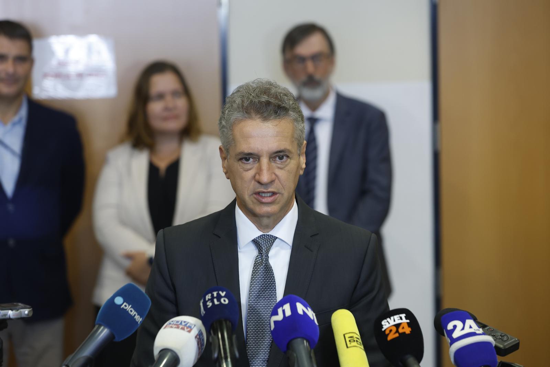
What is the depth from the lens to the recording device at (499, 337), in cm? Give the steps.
Edges: (434, 317), (519, 346)
Actual span parallel to the image plane ≈ 14.3 cm
Apparent span = √((519 − 434)² + (346 − 317)²) = 90 px
Focal length ≈ 1800 px
Depth = focal length × actual span ÷ apparent span = 1800 × 14.3 ÷ 90 = 286.0 cm
